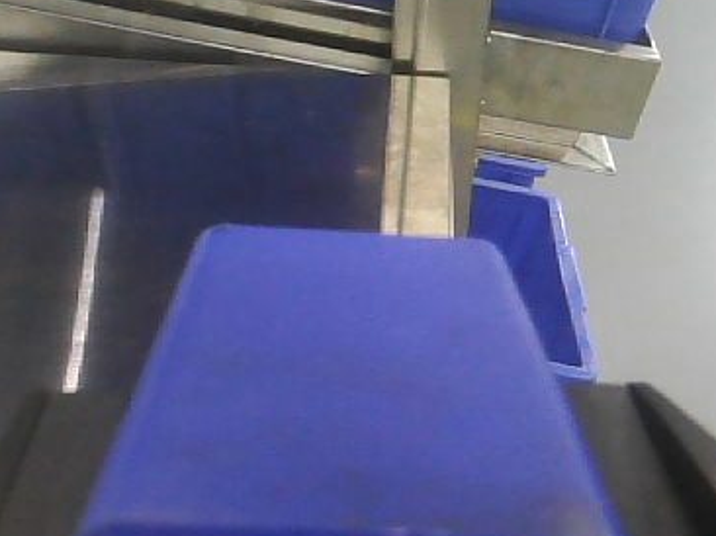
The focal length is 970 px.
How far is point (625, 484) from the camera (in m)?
0.095
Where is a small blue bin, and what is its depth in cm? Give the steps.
Position in the image: (349, 495)
Opposite edges: (108, 458), (587, 458)
Span in the image = 587 - 108 = 479 px
Actual span ~ 3.7 cm
Distance from the camera = focal length * actual span / span in the image = 970 * 3.7 / 479 = 7.5 cm
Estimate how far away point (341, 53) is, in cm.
68.5
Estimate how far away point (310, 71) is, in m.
0.662
